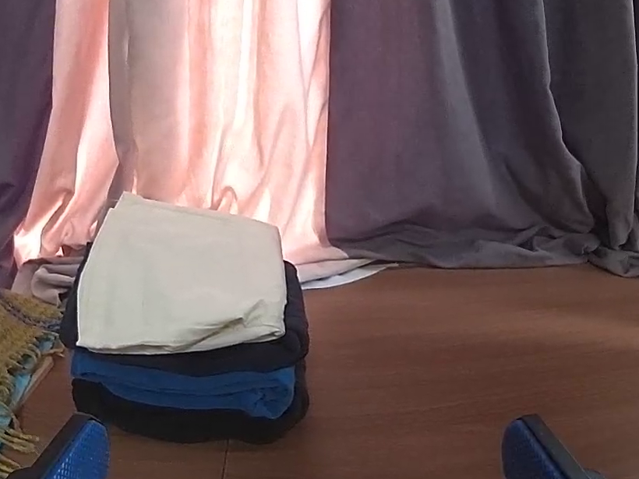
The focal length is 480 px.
**Does the width of the white cloth near (x=169, y=278) exceed 14 centimetres?**
Yes.

**Camera distance of the white cloth near (x=169, y=278)? Roughly is fine. Say it as you would aloud.**
Forty-four centimetres.

